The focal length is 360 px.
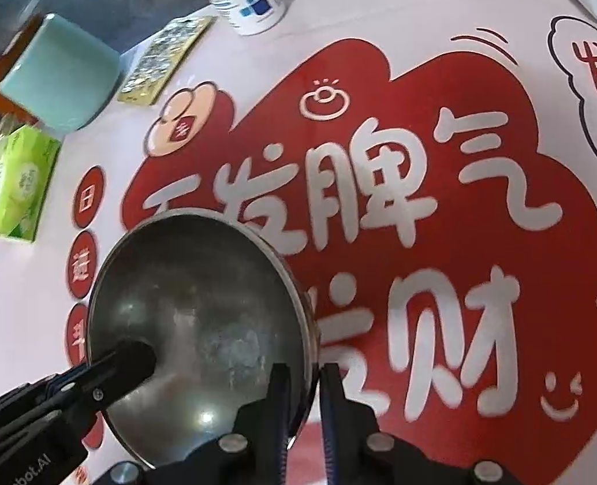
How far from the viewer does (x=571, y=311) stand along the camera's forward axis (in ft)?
0.457

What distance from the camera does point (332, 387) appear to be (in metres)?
0.099

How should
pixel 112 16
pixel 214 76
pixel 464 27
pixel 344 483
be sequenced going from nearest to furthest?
pixel 344 483
pixel 464 27
pixel 214 76
pixel 112 16

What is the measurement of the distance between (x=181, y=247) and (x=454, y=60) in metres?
0.205

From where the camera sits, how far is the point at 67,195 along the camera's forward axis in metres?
0.320

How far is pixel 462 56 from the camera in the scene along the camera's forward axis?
0.197 meters

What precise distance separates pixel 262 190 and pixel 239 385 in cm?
12.7

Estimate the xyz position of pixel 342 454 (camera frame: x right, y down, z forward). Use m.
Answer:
(0.010, 0.049, 0.071)

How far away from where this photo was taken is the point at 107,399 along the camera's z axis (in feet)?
0.399

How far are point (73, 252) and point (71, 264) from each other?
0.013 meters

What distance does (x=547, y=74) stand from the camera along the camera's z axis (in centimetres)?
17.1

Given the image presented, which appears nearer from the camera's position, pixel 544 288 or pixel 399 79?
pixel 544 288

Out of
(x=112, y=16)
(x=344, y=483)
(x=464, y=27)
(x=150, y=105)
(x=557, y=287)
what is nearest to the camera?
(x=344, y=483)

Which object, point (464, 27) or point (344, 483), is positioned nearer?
point (344, 483)

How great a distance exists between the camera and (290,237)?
0.681 ft

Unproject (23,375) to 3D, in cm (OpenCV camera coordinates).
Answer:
(-32.2, 14.2, 29.5)

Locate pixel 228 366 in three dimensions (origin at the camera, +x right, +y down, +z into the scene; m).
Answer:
(-0.030, 0.052, 0.139)

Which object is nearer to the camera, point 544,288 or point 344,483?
point 344,483

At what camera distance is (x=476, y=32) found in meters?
0.197

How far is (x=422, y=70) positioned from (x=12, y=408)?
1.008ft

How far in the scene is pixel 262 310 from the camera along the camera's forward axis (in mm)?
135

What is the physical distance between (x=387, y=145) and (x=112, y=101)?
1.010 ft

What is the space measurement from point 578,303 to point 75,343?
373 mm
